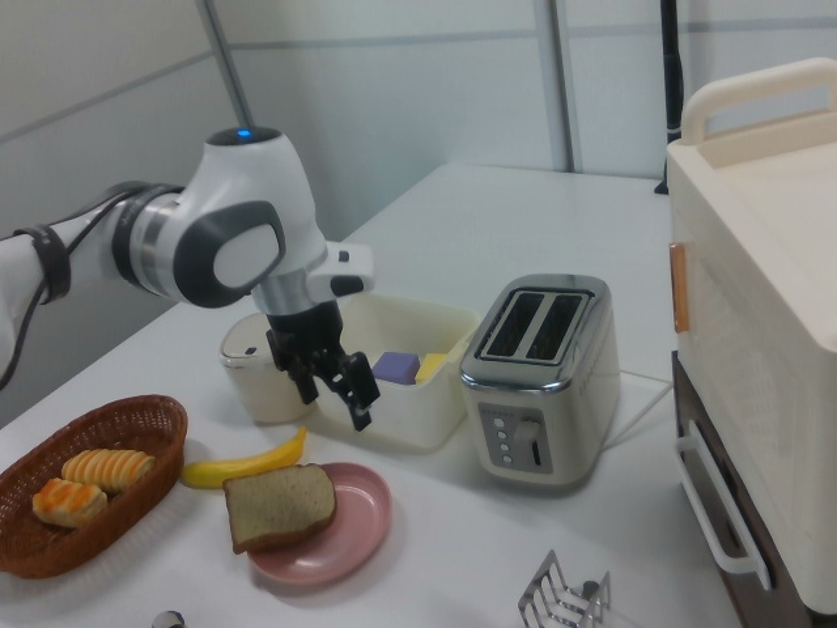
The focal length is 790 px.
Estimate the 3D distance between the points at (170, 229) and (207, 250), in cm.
3.8
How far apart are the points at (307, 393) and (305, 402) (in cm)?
1.1
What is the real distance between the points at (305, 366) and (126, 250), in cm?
25.1
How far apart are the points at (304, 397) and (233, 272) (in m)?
0.284
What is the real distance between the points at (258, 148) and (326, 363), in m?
0.248
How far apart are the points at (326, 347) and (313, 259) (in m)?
0.103
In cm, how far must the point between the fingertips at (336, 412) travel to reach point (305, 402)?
4.5
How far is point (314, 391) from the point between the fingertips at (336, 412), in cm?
4.5
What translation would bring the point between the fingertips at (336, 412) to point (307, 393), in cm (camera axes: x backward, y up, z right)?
-1.9, 2.1, -3.6
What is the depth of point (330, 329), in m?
0.826
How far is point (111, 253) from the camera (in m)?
0.722
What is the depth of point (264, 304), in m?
0.794
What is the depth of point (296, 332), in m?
0.812
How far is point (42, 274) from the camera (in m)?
0.676
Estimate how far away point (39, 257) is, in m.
0.672
